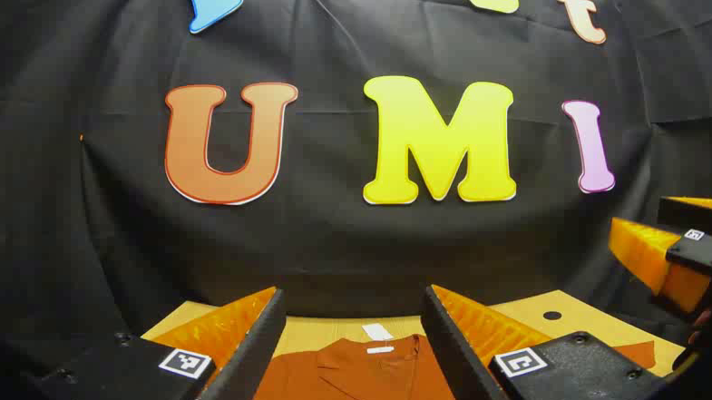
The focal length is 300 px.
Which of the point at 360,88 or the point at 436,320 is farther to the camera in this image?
the point at 360,88

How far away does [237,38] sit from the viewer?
1.496 feet

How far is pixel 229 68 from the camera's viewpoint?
47.5 centimetres

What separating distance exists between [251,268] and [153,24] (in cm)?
69.0

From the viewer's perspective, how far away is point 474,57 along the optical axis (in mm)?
492

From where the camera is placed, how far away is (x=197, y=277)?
0.560 meters

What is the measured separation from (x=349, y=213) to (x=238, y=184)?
22.4 cm

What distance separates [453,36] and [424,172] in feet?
1.087

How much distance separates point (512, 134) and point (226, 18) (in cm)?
66.8

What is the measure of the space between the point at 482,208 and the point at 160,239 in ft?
2.313

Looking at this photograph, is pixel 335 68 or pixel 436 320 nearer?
pixel 436 320

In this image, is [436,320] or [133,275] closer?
[436,320]

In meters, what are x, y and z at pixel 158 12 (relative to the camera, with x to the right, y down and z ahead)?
(-0.480, -0.487, 0.424)

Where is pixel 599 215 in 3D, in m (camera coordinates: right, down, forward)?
(0.634, 0.068, 0.564)

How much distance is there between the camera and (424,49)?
0.483m

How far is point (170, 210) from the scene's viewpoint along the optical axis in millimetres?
540

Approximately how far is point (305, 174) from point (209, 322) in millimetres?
456

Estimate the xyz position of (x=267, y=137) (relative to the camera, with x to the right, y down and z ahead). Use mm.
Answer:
(-170, -132, 521)

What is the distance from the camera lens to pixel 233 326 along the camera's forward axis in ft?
0.307

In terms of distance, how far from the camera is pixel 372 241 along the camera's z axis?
0.555 meters

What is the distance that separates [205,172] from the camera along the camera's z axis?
0.526 m
